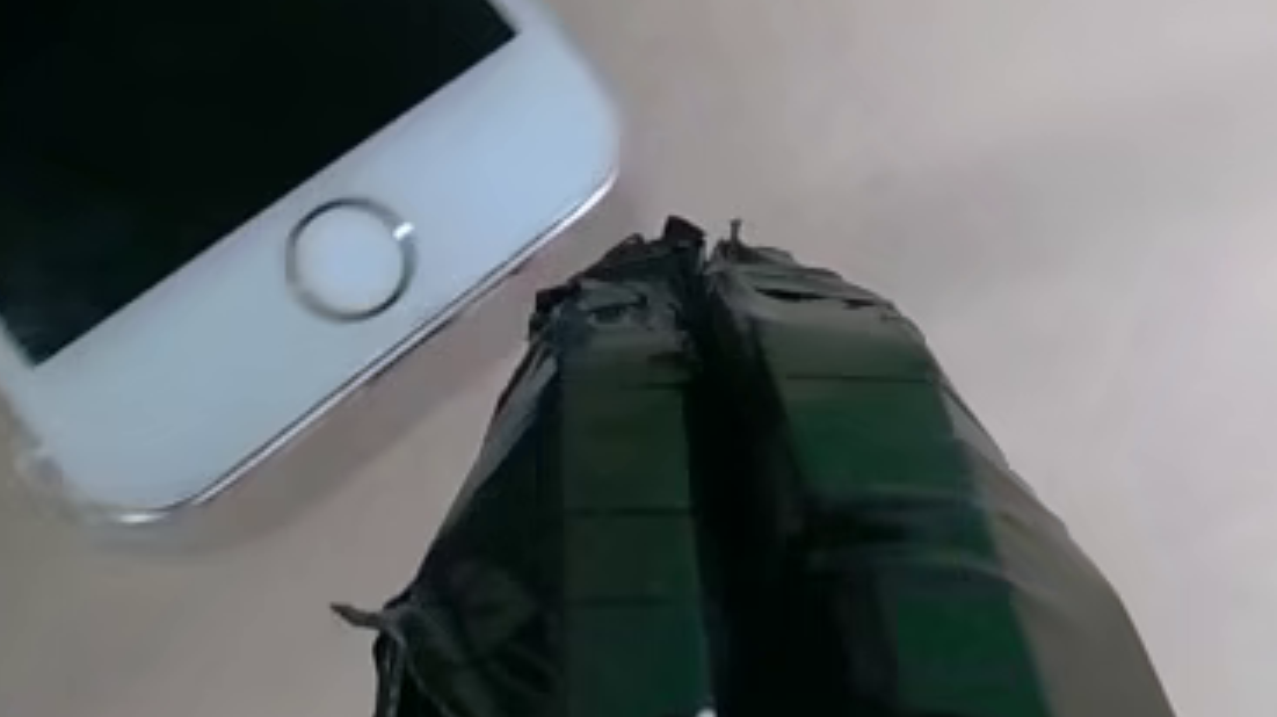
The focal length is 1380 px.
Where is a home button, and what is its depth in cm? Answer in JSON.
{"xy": [356, 259], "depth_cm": 11.7}
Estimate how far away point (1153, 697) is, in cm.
6.1
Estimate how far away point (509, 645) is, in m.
0.06
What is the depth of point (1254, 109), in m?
0.16
